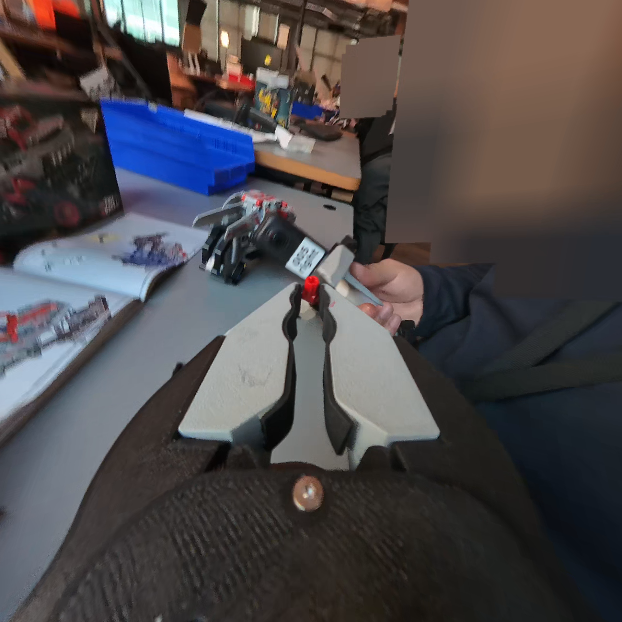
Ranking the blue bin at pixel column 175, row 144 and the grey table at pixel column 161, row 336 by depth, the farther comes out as the blue bin.
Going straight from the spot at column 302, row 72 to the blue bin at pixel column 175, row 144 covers 277 cm.
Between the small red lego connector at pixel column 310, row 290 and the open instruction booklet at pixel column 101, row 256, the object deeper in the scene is the open instruction booklet.
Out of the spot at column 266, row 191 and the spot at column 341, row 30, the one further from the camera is the spot at column 341, row 30.
